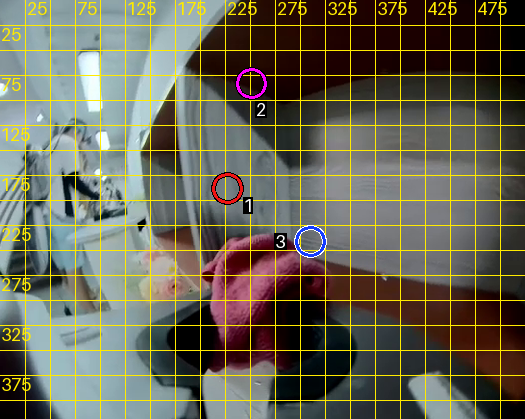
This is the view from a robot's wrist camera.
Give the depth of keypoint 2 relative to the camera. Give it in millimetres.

About 124 mm.

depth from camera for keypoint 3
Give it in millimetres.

About 196 mm.

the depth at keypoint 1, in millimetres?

About 129 mm.

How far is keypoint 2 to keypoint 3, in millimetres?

About 194 mm.

